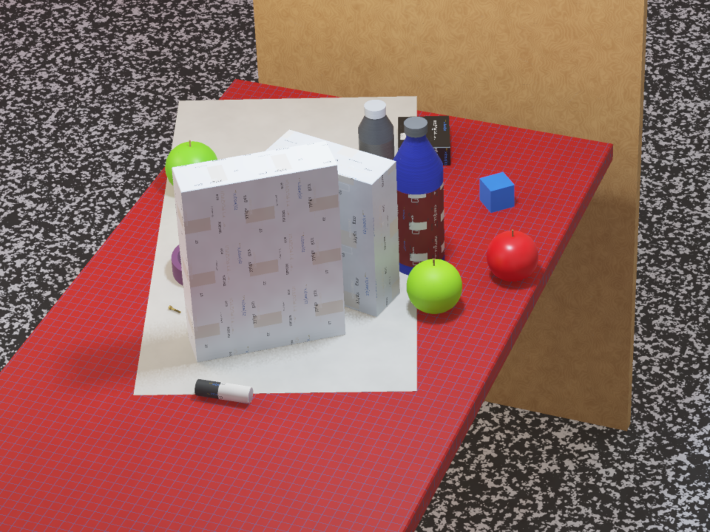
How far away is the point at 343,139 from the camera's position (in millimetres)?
3419

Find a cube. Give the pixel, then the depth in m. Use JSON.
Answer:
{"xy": [497, 192], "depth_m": 3.238}

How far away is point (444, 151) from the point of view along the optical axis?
3.338 metres

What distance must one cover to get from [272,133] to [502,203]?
386 millimetres

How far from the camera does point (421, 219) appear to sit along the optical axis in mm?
3086

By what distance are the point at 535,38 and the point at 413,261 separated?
1.648 feet

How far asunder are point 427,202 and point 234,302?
0.295m

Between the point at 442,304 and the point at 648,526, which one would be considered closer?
the point at 442,304

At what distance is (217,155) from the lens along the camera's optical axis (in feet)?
11.141

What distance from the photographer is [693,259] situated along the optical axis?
4193 millimetres

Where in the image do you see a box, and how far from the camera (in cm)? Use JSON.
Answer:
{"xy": [260, 250], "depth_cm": 293.2}

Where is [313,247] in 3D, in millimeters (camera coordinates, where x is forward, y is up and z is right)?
(2951, 23, -52)

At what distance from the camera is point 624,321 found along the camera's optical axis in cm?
369.3

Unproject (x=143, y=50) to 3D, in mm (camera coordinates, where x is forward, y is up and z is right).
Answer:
(4855, 440, -433)

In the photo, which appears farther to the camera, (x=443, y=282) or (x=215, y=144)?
(x=215, y=144)

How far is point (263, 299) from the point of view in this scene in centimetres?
297.6

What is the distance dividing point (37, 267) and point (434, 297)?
1.389 meters

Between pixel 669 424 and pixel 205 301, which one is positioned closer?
pixel 205 301

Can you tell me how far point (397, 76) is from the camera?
3588 millimetres
